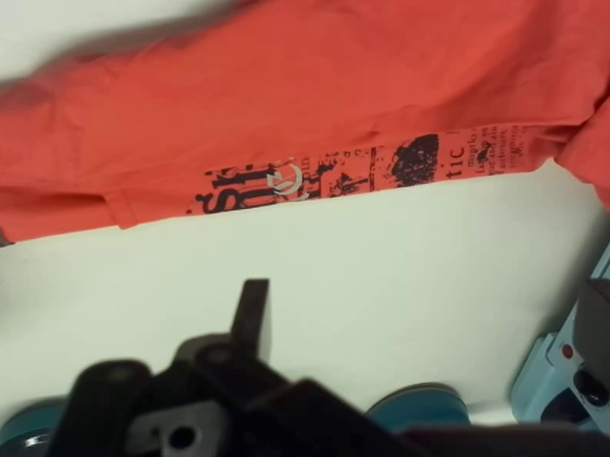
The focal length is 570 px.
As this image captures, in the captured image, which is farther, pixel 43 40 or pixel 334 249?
pixel 334 249

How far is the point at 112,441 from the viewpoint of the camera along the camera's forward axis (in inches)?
3.58

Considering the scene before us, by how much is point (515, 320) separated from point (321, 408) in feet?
1.719

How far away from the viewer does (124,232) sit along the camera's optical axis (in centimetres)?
40.0

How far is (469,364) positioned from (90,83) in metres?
0.465

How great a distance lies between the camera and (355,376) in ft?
1.838

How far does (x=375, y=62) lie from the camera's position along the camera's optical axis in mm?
351

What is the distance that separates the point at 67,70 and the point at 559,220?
40.7 cm

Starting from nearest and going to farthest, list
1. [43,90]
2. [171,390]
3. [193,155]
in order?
[171,390], [43,90], [193,155]

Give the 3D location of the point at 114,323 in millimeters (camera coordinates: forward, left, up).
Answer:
(446, 149, -75)

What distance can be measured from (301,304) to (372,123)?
176mm

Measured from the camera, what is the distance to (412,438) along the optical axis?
95 millimetres

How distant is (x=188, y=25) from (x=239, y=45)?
0.117 feet

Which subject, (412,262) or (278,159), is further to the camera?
(412,262)

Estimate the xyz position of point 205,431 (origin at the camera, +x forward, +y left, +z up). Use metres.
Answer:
(0.116, 0.020, -0.042)

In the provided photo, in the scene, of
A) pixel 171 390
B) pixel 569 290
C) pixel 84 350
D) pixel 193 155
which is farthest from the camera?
pixel 569 290

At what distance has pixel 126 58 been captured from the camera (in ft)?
1.016

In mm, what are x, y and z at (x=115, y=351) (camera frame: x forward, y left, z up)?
(463, 155, -100)

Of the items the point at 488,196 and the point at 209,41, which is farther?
the point at 488,196

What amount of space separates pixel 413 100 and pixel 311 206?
0.360 feet

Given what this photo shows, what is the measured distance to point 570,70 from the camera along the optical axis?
0.349m

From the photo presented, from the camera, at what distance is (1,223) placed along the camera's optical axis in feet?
1.159

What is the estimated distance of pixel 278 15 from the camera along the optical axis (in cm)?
31.5
